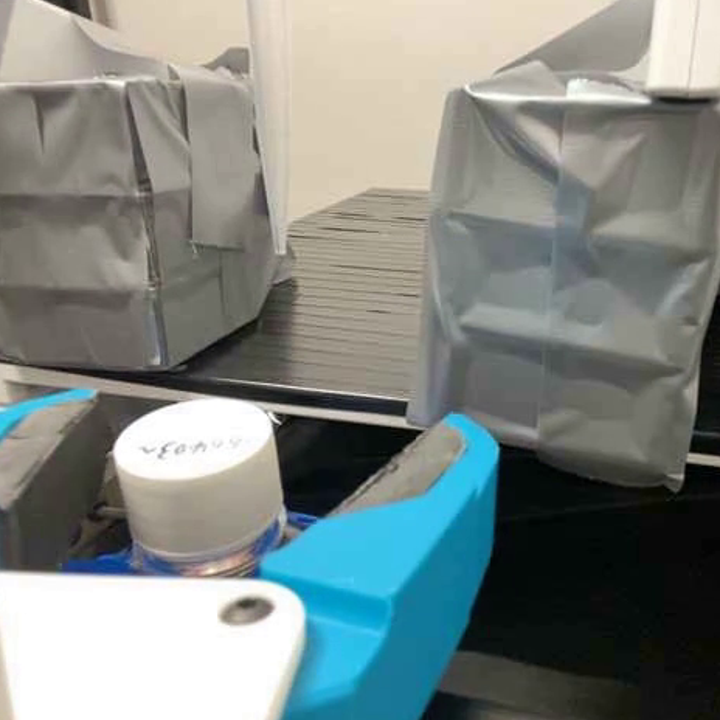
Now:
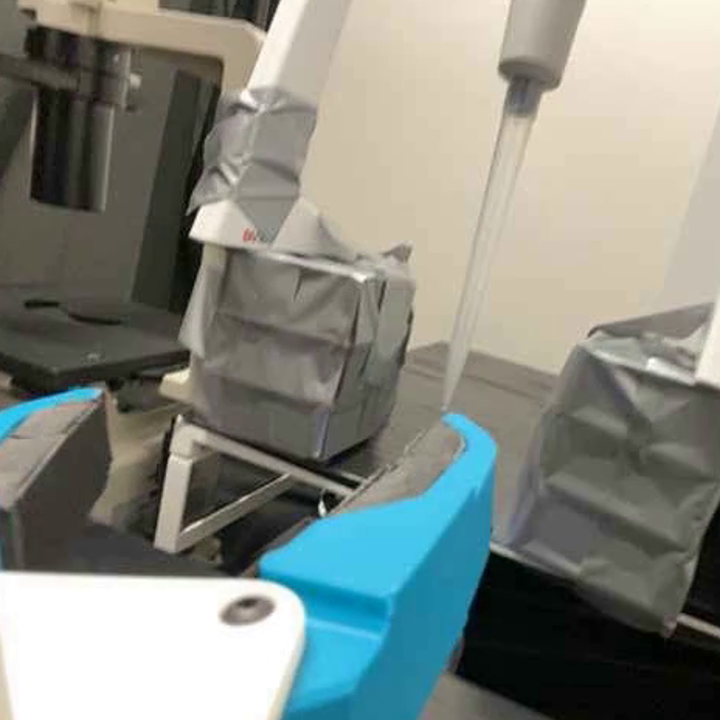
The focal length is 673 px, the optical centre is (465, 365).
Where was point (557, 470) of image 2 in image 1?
[471, 303]
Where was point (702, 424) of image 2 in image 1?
[671, 169]
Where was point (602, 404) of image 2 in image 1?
[511, 179]
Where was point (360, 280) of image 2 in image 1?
[121, 86]
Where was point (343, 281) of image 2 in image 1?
[98, 96]
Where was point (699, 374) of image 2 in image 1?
[651, 82]
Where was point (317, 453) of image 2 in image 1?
[157, 360]
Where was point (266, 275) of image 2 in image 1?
out of view
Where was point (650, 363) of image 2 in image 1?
[572, 91]
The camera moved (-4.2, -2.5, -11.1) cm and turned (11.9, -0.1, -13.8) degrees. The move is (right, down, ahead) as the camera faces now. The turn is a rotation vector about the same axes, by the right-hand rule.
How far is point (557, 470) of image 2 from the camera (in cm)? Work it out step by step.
In image 1: (471, 303)
Lens distortion: small
With the camera's turn undone = (471, 303) rotated by (-11.9, 0.1, 13.8) degrees = (470, 445)
Disparity in x = 470 - 557 = -87 px
Pixels from centre = 470 - 465 = 5 px
Depth = (focal length · move right - pixels from centre · move ahead) / disparity = (673 · (-4.2) - 5 · (-11.1)) / (-87) = (-2826.6 - (-55.5)) / (-87) = -2771.1 / (-87) = 31.9 cm
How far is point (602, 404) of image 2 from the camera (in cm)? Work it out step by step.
In image 1: (511, 179)
Lens distortion: small
With the camera's turn undone = (511, 179) rotated by (-11.9, 0.1, 13.8) degrees = (536, 338)
Disparity in x = 536 - 602 = -66 px
Pixels from centre = 536 - 465 = 71 px
Depth = (focal length · move right - pixels from centre · move ahead) / disparity = (673 · (-4.2) - 71 · (-11.1)) / (-66) = (-2826.6 - (-788.1)) / (-66) = -2038.5 / (-66) = 30.9 cm
